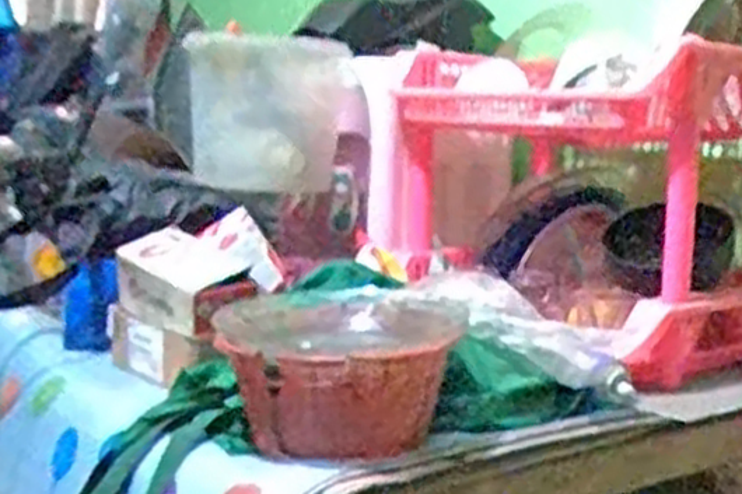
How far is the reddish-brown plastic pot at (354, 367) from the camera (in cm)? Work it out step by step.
Edges: (211, 318), (467, 326)
Actual size ≈ 22.0 cm
Size in the image = √((467 - 211)² + (326 - 318)²) = 256 px
Focal length ≈ 1020 px
Depth = focal length · actual size / size in the image = 1020 · 22.0 / 256 = 87.7 cm
